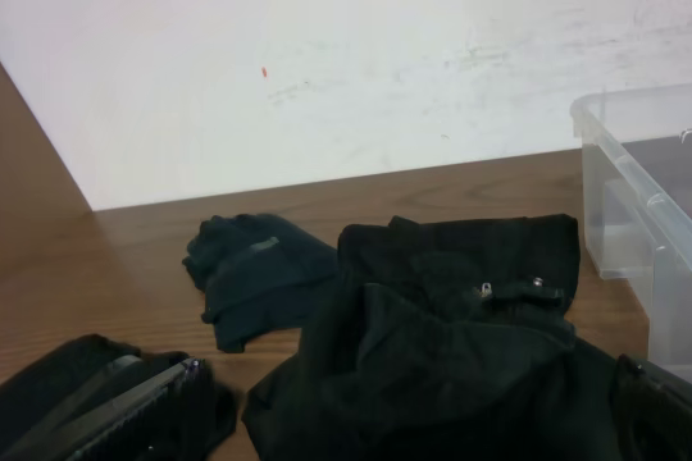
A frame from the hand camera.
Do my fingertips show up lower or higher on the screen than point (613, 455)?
higher
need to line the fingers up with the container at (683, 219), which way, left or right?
right
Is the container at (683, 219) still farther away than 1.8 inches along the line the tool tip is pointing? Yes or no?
yes
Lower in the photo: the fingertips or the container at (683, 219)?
the fingertips
